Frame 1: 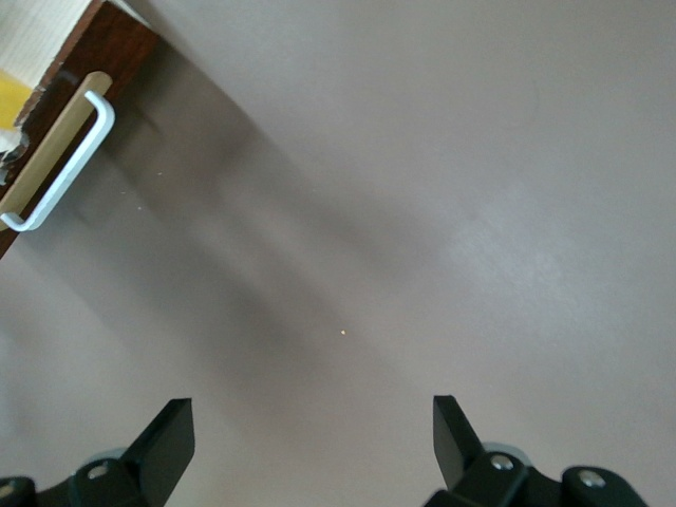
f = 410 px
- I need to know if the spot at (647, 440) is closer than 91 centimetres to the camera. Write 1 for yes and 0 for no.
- 1
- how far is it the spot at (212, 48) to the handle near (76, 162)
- About 21.8 centimetres.
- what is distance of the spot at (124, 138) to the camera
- About 53.4 centimetres.
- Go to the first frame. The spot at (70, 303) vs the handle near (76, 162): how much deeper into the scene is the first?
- About 17.5 centimetres.
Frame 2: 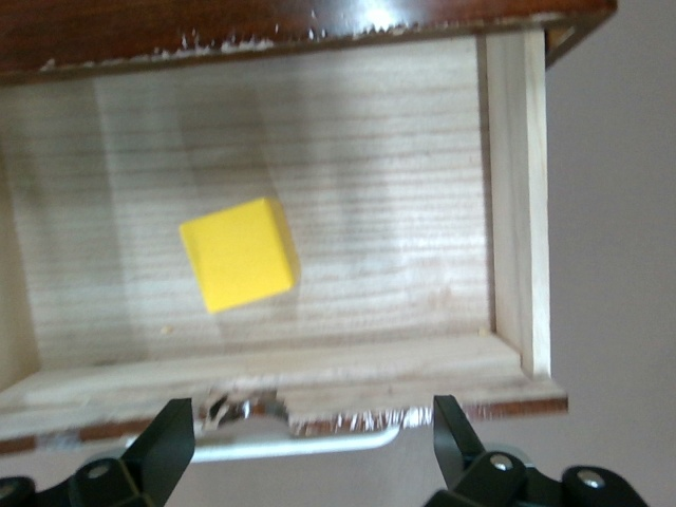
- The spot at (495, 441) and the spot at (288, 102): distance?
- About 34.8 centimetres.
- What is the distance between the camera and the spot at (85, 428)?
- About 20.3 centimetres.
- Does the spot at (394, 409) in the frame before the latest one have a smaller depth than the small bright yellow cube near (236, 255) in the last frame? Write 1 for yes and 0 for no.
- 0
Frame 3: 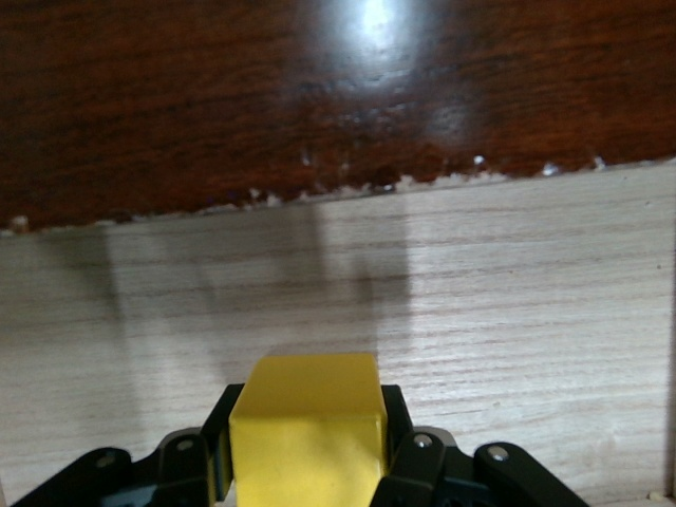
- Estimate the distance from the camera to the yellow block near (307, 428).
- About 12.4 centimetres.
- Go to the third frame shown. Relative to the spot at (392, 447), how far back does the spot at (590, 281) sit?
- About 5.1 centimetres.
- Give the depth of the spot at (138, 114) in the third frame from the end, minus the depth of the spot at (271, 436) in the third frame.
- 40.2 centimetres.
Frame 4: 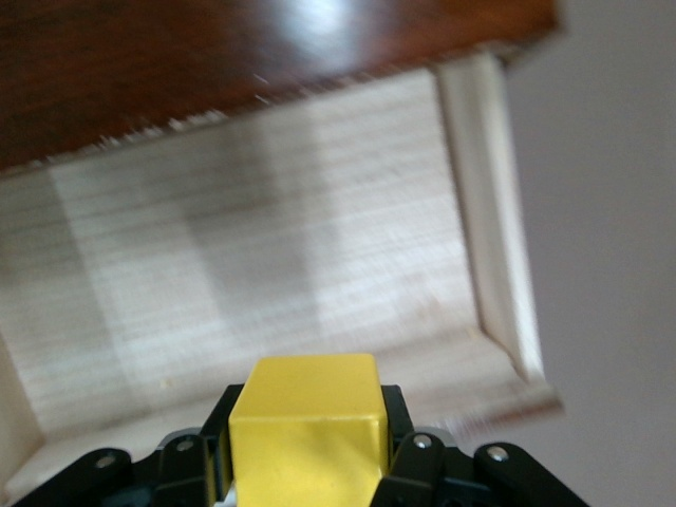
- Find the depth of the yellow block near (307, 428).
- About 12.4 centimetres.
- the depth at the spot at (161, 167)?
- About 24.3 centimetres.
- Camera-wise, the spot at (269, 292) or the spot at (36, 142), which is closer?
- The spot at (36, 142).
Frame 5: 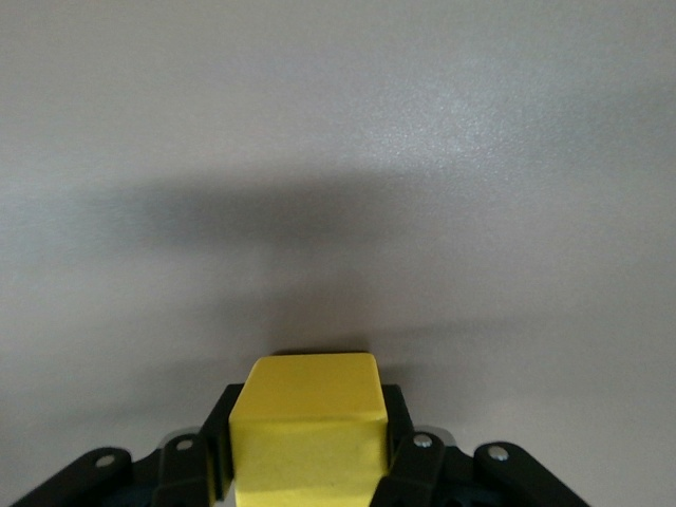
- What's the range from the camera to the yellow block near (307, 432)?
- About 12.4 centimetres.
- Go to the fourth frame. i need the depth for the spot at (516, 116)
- About 31.2 centimetres.
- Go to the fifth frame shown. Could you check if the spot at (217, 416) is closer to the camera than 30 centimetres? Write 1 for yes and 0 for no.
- 1
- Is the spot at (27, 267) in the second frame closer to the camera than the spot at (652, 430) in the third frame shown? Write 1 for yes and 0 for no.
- 0
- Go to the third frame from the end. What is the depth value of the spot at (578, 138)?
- About 7.6 centimetres.
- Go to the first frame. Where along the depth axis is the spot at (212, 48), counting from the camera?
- About 49.8 centimetres.
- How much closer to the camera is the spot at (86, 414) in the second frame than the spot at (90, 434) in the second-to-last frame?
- 5.3 centimetres.
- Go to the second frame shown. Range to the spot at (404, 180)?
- About 25.5 centimetres.
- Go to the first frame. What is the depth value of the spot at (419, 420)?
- About 47.7 centimetres.
